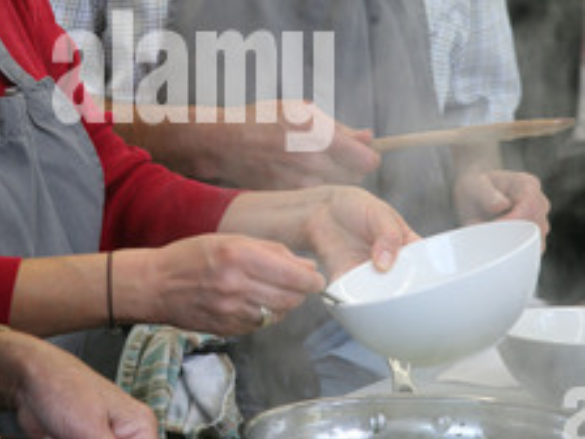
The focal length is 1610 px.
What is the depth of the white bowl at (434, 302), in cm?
140.0
